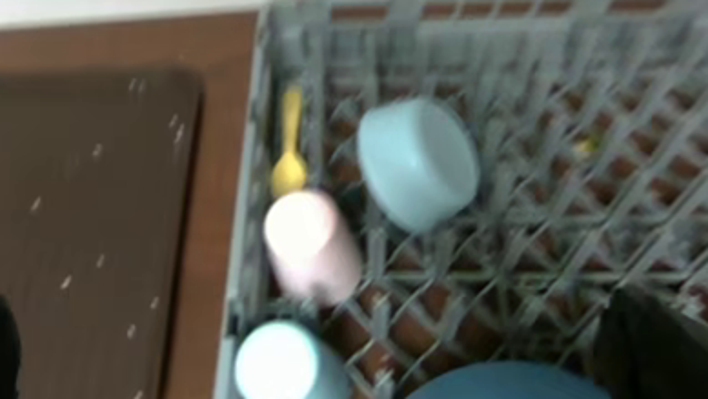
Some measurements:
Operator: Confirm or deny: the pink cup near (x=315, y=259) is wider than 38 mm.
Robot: Yes.
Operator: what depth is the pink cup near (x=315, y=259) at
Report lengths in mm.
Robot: 444 mm.
